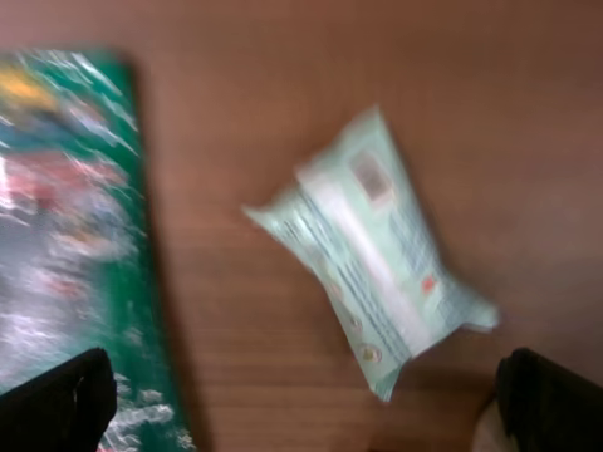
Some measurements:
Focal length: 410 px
Question: Is the crinkled pale green pouch seen at (346, 219) still farther away than 23 cm along the line the tool tip is pointing?
Answer: No.

Question: Sideways adjustment for the green pack seen at (33, 284) in cm? A rough figure will do.
Answer: 13 left

Question: Tell me whether the jaws would still fall short of the green pack seen at (33, 284) once pushed 6.2 cm along their axis.
Answer: Yes.

Question: Left or right of the claw is the crinkled pale green pouch seen at (346, 219)?
Answer: right

